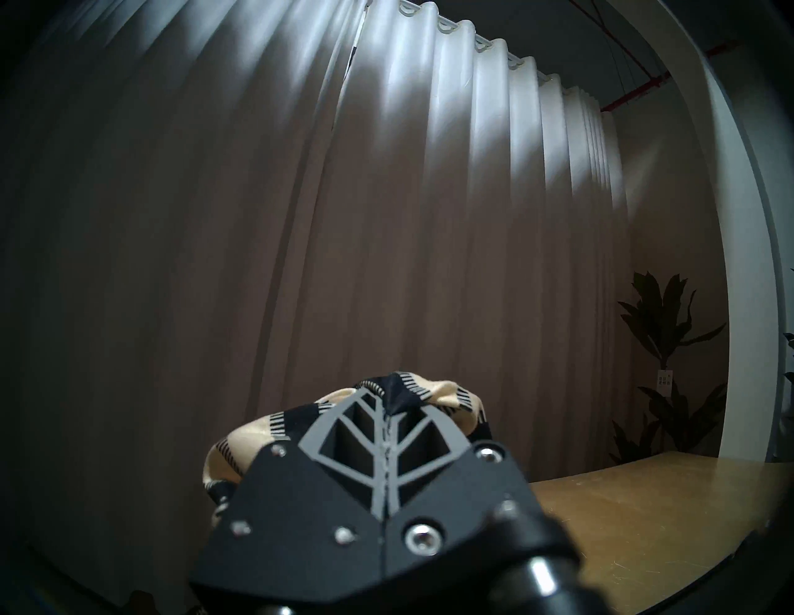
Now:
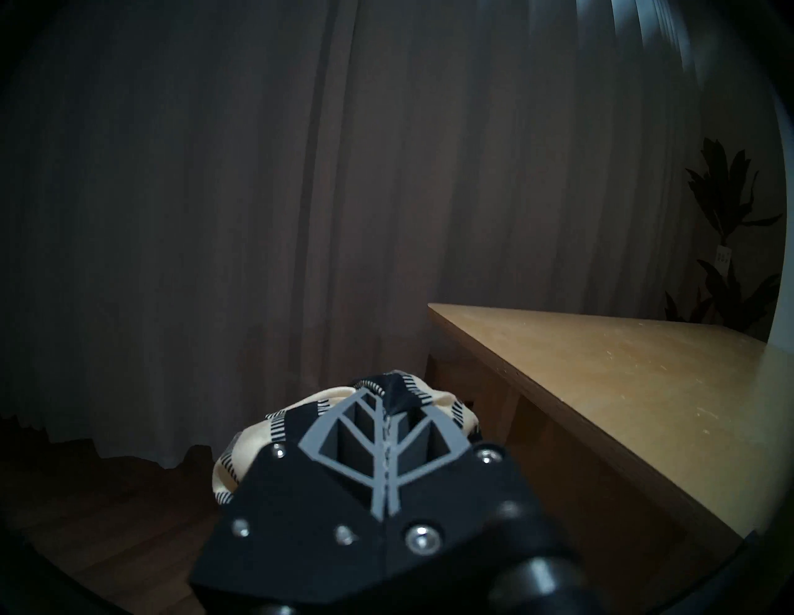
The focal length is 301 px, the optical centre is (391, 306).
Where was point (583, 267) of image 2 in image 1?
[528, 411]
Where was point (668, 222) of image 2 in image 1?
[605, 356]
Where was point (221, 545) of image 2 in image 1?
on the gripper
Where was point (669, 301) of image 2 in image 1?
[617, 428]
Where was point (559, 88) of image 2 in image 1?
[492, 253]
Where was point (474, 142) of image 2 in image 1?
[418, 305]
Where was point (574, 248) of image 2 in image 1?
[517, 394]
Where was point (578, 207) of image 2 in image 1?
[516, 356]
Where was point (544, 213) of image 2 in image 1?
[486, 364]
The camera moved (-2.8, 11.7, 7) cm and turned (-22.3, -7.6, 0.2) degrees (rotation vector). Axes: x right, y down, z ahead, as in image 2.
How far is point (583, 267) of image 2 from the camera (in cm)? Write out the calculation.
Same point in image 1: (528, 411)
Lens distortion: too large to triangulate
Depth by eye: about 114.9 cm
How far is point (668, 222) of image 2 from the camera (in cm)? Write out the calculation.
Same point in image 1: (605, 356)
Lens distortion: too large to triangulate
Depth by eye: about 123.6 cm
